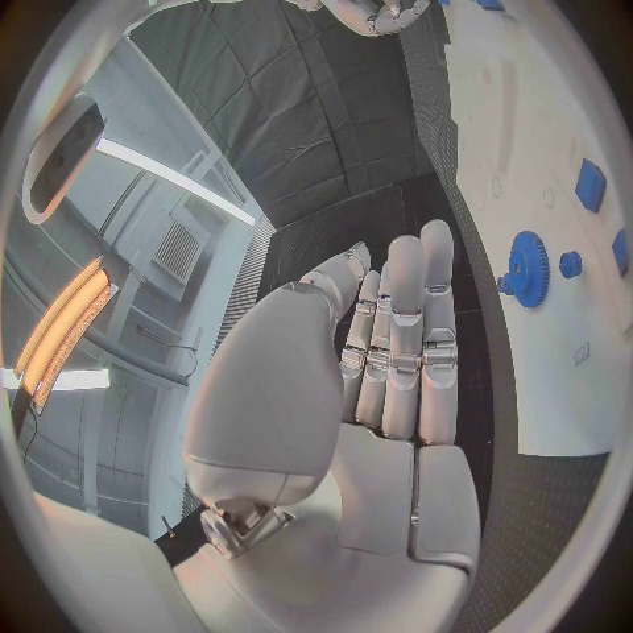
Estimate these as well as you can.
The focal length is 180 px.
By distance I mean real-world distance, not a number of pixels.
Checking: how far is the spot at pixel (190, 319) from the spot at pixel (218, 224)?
3.5 feet
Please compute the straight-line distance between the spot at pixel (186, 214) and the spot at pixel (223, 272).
2.2 feet
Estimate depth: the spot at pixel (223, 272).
5.9 feet
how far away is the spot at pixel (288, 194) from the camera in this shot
4.2 feet
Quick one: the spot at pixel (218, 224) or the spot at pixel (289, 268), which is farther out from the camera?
The spot at pixel (218, 224)
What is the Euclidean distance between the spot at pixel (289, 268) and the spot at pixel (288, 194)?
1.7 feet
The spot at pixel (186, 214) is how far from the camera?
4.9 feet
